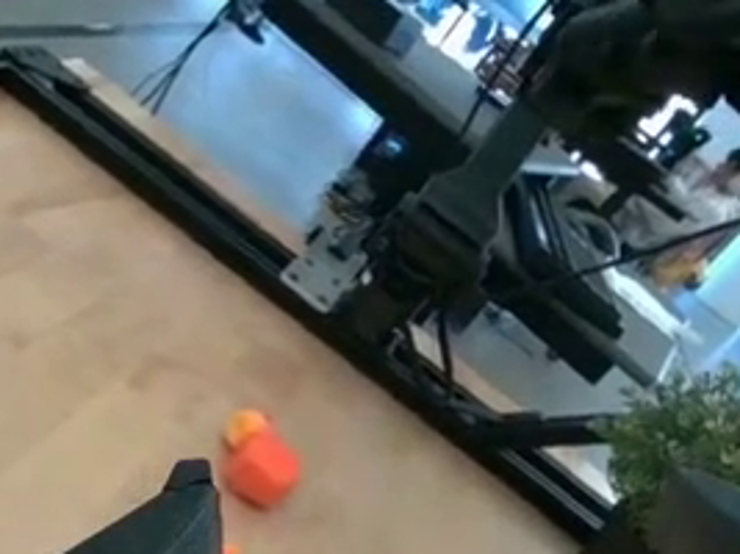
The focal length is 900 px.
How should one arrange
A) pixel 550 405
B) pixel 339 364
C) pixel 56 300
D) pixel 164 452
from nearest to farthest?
pixel 164 452 < pixel 56 300 < pixel 339 364 < pixel 550 405

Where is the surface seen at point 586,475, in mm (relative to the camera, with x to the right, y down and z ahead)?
(201, 185, 828)

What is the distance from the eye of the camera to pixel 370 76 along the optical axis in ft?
3.909

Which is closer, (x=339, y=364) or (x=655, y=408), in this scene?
(x=655, y=408)

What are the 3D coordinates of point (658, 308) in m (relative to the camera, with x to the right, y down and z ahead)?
(0.460, 0.053, 1.441)

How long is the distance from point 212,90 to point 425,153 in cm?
284.6

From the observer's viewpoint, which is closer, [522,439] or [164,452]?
[164,452]

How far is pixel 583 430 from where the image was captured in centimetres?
73.7

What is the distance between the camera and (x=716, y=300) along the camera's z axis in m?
4.978

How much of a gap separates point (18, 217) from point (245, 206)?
282 mm

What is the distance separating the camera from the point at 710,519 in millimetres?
91

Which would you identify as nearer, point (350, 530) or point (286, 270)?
point (350, 530)

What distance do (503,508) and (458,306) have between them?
0.171 m

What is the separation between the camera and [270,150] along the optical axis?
366.7 centimetres

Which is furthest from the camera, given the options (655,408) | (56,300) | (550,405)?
(550,405)

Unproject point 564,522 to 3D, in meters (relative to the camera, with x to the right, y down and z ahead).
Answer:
(0.166, 0.210, 0.757)

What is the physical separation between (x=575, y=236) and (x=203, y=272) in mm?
716

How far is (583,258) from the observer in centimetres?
121.4

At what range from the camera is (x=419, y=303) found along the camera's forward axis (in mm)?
758

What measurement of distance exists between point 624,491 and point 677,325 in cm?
88.3

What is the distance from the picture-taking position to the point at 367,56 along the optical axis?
1.194 m

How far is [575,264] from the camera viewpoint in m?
1.141

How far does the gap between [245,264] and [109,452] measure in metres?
0.299
